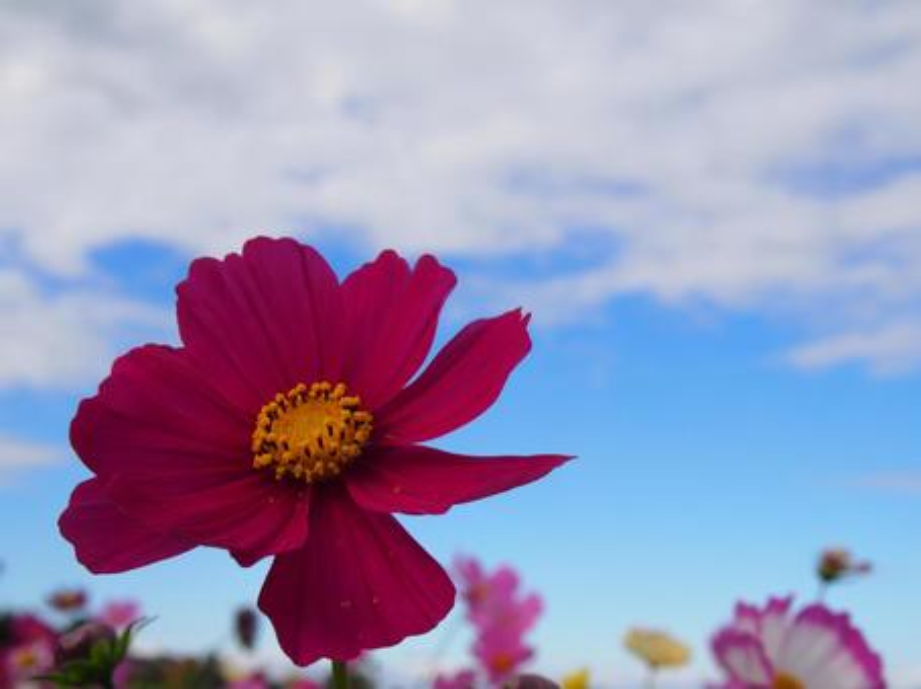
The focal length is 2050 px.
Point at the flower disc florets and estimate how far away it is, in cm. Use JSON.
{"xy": [311, 432], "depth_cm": 29.9}
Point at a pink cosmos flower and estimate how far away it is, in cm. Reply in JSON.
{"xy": [297, 440], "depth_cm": 29.9}
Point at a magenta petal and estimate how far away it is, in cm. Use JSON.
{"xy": [439, 479], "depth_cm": 29.1}
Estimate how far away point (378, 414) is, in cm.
31.0
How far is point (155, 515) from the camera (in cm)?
28.6
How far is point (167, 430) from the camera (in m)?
0.306
